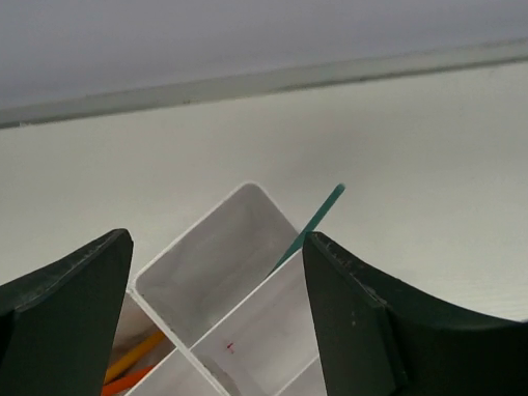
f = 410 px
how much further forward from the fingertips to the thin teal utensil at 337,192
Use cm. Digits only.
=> 15.0
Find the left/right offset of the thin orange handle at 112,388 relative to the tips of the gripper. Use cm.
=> 7.8 to the left
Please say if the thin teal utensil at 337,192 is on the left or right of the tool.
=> right
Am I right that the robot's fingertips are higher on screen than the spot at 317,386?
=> yes
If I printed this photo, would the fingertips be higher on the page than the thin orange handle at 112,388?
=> yes
